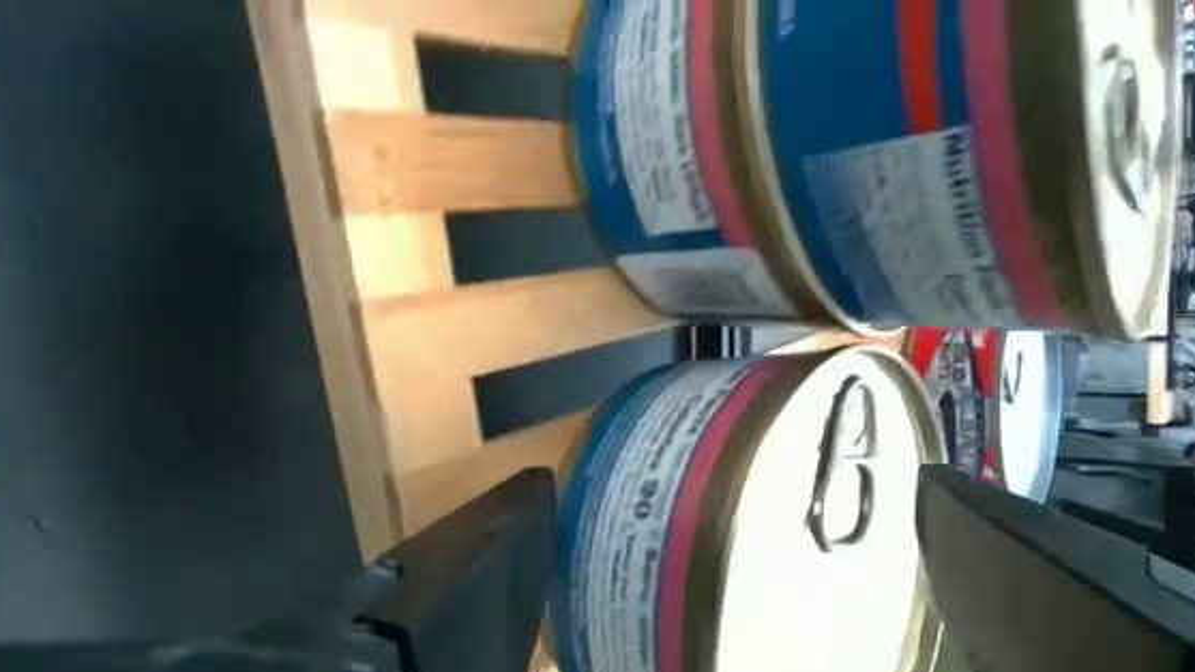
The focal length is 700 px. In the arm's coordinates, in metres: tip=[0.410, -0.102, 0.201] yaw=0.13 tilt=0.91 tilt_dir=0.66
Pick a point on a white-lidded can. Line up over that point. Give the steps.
White-lidded can: pixel (779, 570)
Going straight down, the gripper lands at: (724, 506)
Gap right in the picture ≈ 0.008 m
Gap up in the picture ≈ -0.010 m
Picture right, in the arm's axes = (cos(yaw), sin(yaw)) = (cos(0.13), sin(0.13)) = (0.992, 0.130)
Picture up, in the arm's axes = (-sin(yaw), cos(yaw)) = (-0.130, 0.992)
Move = gap right * picture right + gap up * picture up = 0.008 * (0.992, 0.130) + (-0.010) * (-0.130, 0.992) = (0.009, -0.009) m
New position = tip + move = (0.410, -0.102) + (0.009, -0.009) = (0.419, -0.111) m
Distance to move = sqrt(0.009^2 + (-0.009)^2) = 0.013 m
Lined up to begin with (within 0.02 m)? 0.013 < 0.02, so yes
